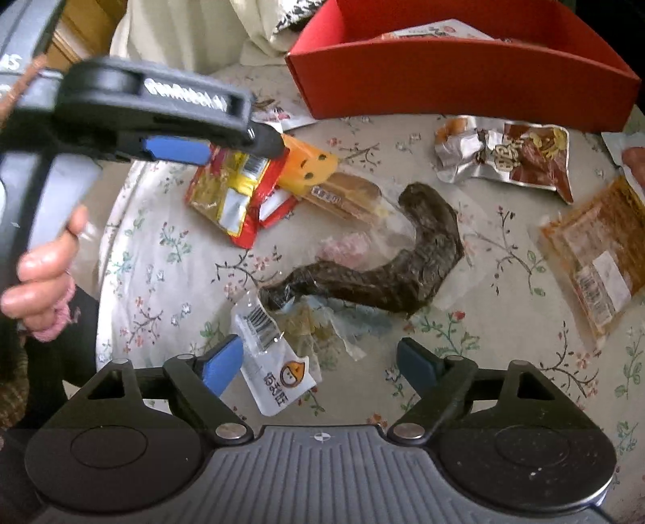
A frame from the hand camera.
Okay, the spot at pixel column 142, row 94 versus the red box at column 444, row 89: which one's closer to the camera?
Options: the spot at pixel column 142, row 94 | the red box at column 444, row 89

the spot at pixel column 142, row 94

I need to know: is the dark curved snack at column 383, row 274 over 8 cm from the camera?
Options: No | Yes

Yes

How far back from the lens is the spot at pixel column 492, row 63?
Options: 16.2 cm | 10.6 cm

16.2 cm

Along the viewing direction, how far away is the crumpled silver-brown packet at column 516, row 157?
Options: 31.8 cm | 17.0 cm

17.0 cm

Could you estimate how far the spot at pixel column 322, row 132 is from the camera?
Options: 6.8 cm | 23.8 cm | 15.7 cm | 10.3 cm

23.8 cm

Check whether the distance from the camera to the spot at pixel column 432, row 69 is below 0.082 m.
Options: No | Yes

No

